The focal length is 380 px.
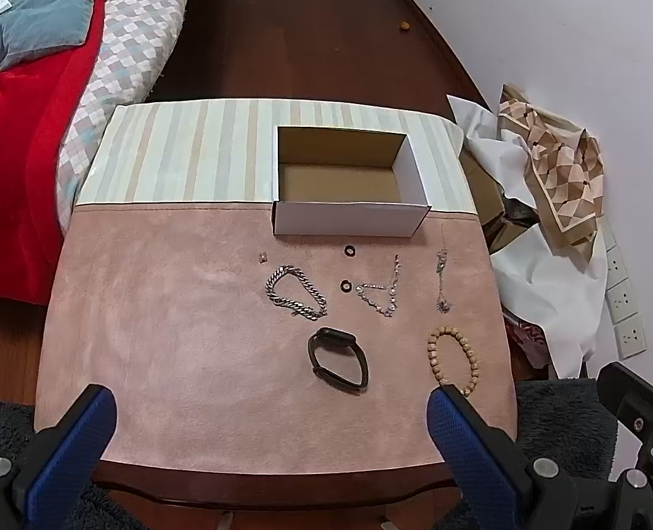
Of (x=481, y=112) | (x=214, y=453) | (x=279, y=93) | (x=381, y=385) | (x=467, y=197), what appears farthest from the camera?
(x=279, y=93)

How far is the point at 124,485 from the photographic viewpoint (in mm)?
325

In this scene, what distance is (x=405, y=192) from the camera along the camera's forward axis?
1.621 ft

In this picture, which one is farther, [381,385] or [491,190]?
[491,190]

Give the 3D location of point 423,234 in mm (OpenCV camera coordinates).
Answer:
(130, -40, 493)

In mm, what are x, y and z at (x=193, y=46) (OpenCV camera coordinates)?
(-526, -933, 1328)

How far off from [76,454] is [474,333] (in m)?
0.447

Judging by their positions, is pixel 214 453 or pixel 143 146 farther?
pixel 143 146

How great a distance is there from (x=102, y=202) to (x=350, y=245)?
0.336m

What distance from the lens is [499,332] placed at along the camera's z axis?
448mm

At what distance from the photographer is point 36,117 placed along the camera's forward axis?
0.419m

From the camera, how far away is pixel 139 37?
607 millimetres

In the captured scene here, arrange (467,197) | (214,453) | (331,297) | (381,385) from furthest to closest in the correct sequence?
1. (467,197)
2. (331,297)
3. (381,385)
4. (214,453)

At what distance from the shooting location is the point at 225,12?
1501mm

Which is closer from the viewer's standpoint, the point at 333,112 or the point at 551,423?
the point at 551,423

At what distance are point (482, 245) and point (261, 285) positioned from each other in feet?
1.018

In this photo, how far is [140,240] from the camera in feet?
1.394

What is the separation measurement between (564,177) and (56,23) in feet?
3.947

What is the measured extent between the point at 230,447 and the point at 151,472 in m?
0.090

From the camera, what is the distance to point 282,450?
0.347 m

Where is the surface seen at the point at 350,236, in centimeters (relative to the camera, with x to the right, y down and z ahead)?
(3.1, -3.6, 47.3)

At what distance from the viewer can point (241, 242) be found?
17.54 inches

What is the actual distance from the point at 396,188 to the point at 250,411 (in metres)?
0.348
